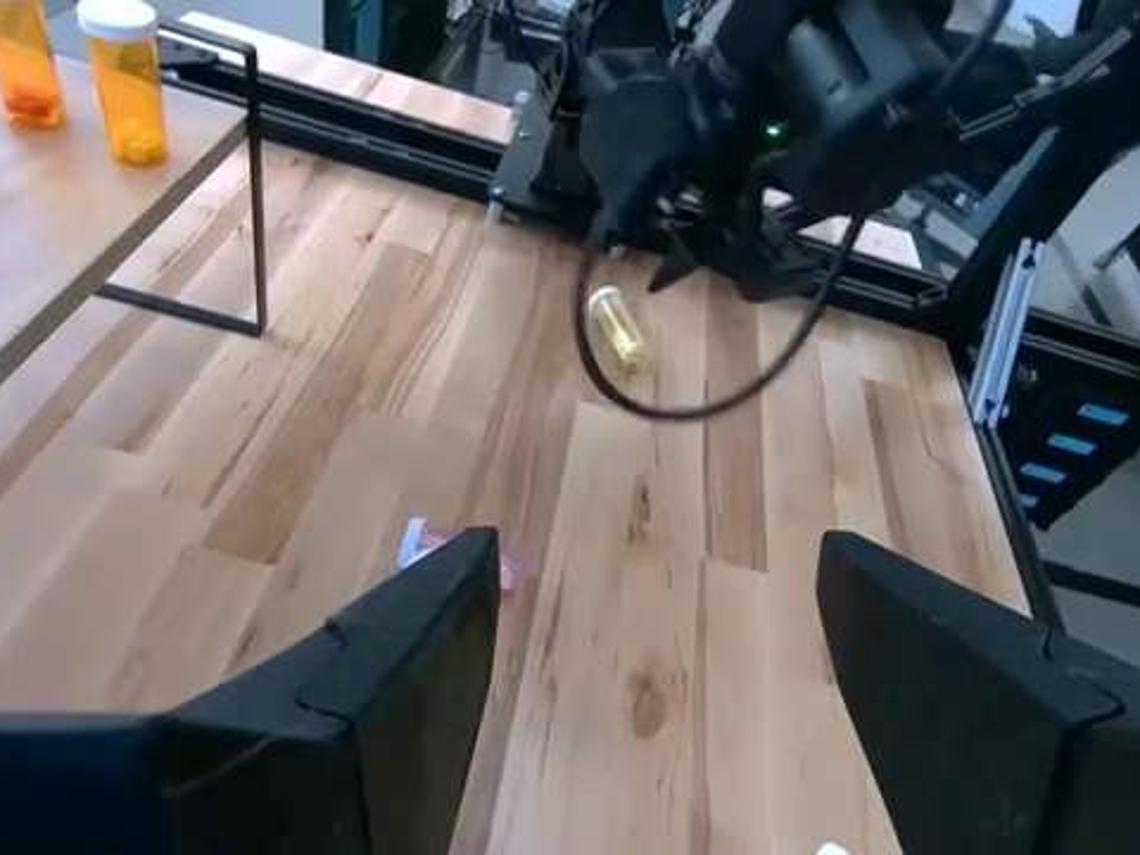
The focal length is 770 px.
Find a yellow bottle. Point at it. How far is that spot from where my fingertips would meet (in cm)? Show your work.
Where the fingertips would meet: pixel (674, 568), depth: about 11.0 cm
Yellow bottle: pixel (141, 150), depth: about 33.0 cm
Forward = object depth - fingertip depth = 33.0 - 11.0 = 22.0 cm
Right of the fingertips: about -21.0 cm
Down from the fingertips: about -14.1 cm
Total distance = sqrt(forward^2 + right^2 + down^2) = sqrt(22.0^2 + (-21.0)^2 + (-14.1)^2) = 33.5 cm
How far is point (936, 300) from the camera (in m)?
0.671
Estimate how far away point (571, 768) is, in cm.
35.3
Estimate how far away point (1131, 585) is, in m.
1.793
